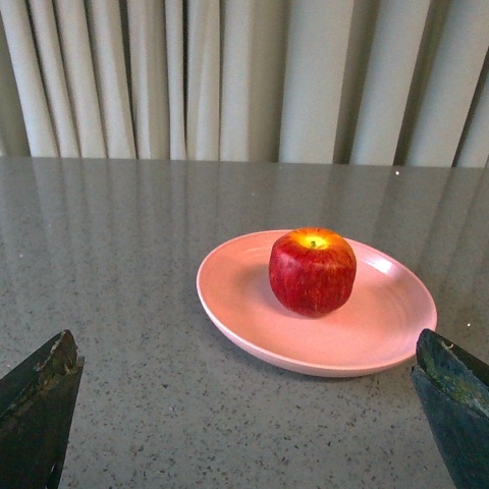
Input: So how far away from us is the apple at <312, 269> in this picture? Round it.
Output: 12 inches
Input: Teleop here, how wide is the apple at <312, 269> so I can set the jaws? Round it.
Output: 3 inches
